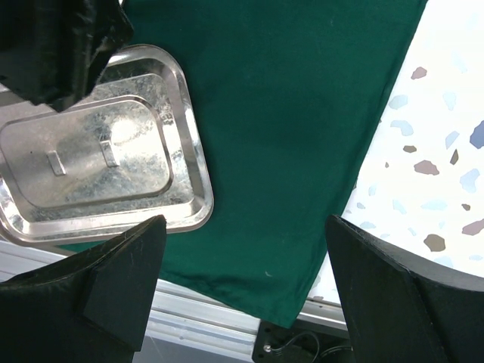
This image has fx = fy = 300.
To grasp the shiny rounded steel tray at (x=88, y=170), the jaws have to slide left.
The off-center distance of the cloth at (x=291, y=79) from the gripper centerline is 1.4 inches to the right.
The forward distance from the fingertips along the gripper's axis to the shiny rounded steel tray is 4.4 inches.
Looking down the gripper's axis, the fingertips are behind the cloth by 5.2 inches.
